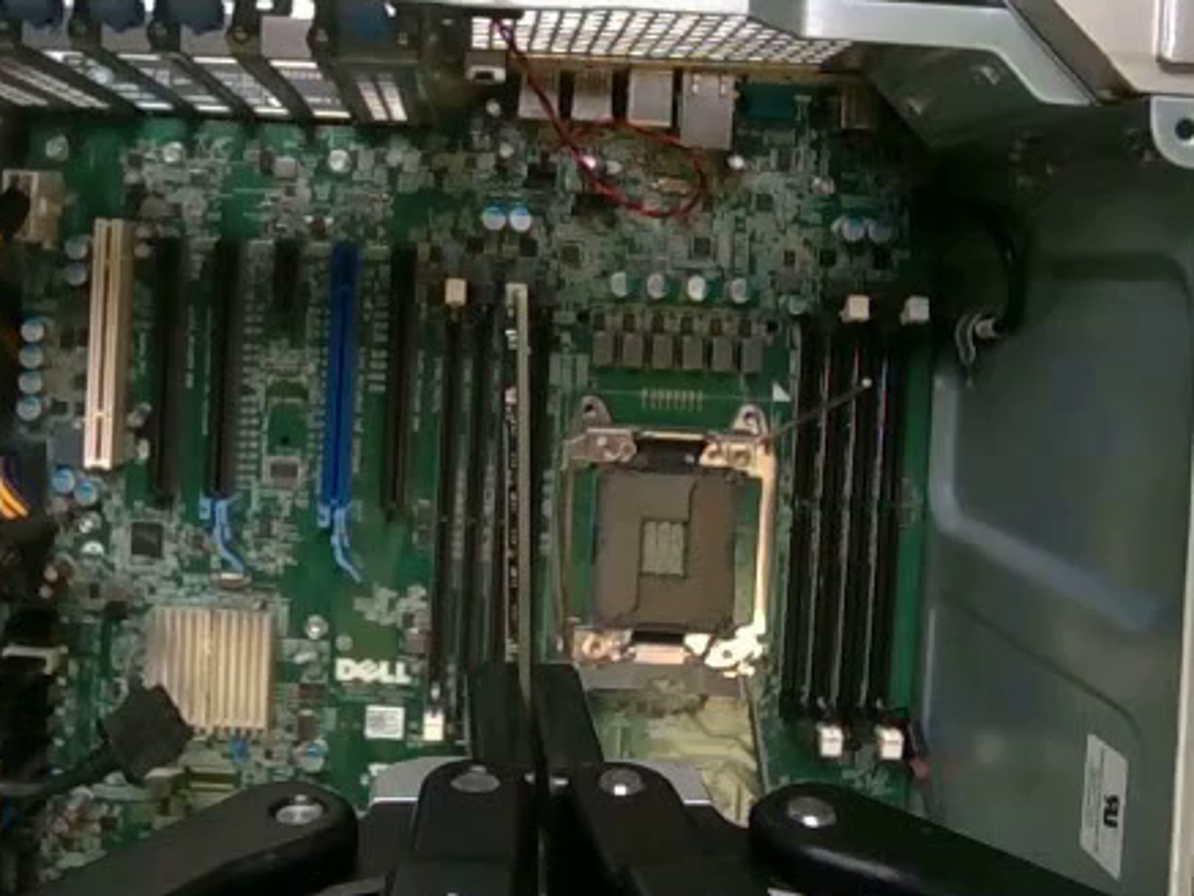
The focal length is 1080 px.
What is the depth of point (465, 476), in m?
0.379
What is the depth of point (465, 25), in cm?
31.6
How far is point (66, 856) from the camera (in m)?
0.381
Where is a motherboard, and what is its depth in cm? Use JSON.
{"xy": [394, 405], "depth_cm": 37.6}
